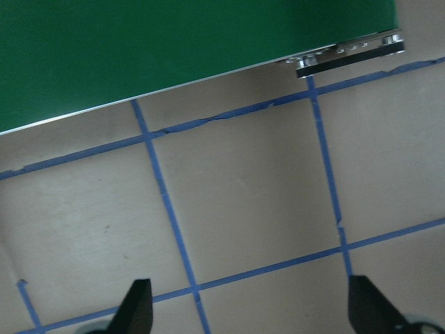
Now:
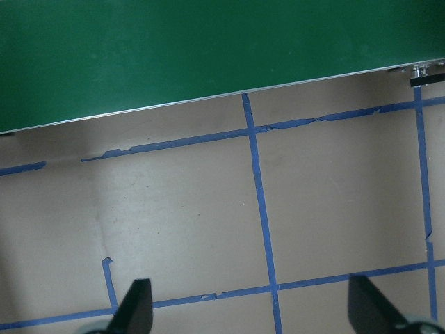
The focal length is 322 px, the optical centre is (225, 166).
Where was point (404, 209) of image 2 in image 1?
[312, 198]
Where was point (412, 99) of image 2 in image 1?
[305, 88]
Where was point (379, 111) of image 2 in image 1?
[274, 104]
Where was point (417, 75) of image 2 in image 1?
[301, 66]
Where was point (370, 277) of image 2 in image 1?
[287, 267]
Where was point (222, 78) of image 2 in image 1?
[89, 92]
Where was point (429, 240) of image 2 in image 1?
[340, 225]
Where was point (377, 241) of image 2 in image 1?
[290, 232]
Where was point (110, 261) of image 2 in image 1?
[25, 283]
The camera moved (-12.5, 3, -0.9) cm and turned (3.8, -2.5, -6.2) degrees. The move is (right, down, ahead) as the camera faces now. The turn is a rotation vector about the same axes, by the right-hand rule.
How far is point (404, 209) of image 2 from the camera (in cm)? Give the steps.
Same point in image 1: (312, 198)
Lens distortion: small
Without the rotation = (312, 198) rotated by (-3.8, 2.5, 6.2) degrees = (323, 230)
Parallax in x = 323 - 404 = -81 px
Pixels from centre = 323 - 225 = 98 px
Depth = (focal length * move right - pixels from centre * move ahead) / parallax = (322 * (-12.5) - 98 * (-0.9)) / (-81) = (-4025 - (-88.2)) / (-81) = -3936.8 / (-81) = 48.6 cm
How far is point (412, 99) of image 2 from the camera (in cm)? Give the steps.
Same point in image 1: (305, 88)
Lens distortion: small
Without the rotation = (305, 88) rotated by (-3.8, 2.5, 6.2) degrees = (326, 119)
Parallax in x = 326 - 412 = -86 px
Pixels from centre = 326 - 225 = 101 px
Depth = (focal length * move right - pixels from centre * move ahead) / parallax = (322 * (-12.5) - 101 * (-0.9)) / (-86) = (-4025 - (-90.9)) / (-86) = -3934.1 / (-86) = 45.7 cm
